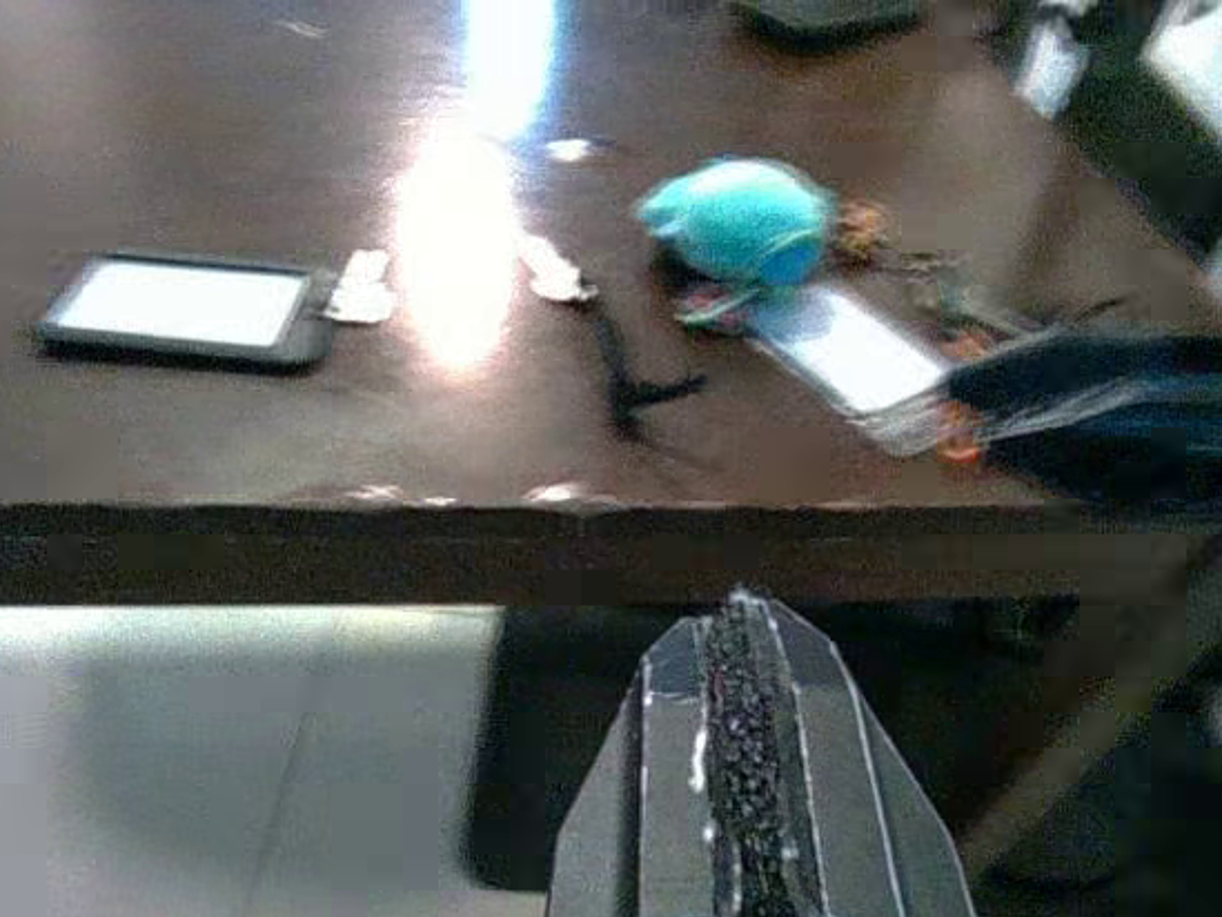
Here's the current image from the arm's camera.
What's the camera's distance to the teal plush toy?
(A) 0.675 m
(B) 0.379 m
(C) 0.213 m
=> B
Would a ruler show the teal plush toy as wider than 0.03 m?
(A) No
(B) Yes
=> B
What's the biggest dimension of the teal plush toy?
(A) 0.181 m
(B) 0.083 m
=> B
